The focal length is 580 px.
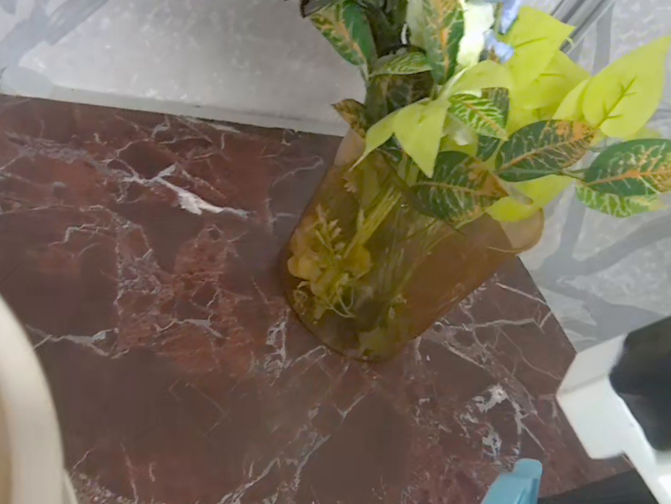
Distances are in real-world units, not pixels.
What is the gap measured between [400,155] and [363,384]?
195 millimetres

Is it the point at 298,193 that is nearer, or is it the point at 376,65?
the point at 376,65

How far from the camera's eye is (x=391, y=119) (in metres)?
0.346

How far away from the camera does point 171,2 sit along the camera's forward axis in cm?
53.6

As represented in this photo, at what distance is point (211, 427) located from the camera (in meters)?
0.393

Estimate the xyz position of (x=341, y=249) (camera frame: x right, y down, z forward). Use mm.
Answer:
(4, 1, 483)

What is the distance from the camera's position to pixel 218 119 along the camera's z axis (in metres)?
0.604

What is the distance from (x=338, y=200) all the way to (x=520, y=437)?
0.285 metres

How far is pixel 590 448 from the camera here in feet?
0.644

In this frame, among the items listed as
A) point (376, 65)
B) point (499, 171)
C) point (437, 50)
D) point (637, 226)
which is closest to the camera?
point (437, 50)

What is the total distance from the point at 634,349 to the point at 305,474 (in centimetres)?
27.8

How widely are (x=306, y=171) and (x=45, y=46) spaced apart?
25.8 cm

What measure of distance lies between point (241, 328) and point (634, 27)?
1.925 ft

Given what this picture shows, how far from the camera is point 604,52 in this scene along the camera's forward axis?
753 mm

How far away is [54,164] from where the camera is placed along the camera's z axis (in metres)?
0.462

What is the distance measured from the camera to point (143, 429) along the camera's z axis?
0.367 m

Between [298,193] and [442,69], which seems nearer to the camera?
[442,69]

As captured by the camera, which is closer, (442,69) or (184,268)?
(442,69)

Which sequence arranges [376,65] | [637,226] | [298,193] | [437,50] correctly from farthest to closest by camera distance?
[637,226] → [298,193] → [376,65] → [437,50]

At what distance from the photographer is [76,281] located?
408 millimetres

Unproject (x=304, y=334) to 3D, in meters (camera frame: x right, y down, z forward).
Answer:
(-0.027, 0.068, 0.489)

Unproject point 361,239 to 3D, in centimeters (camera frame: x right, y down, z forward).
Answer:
(2.1, -0.7, 48.0)

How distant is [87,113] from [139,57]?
0.080m
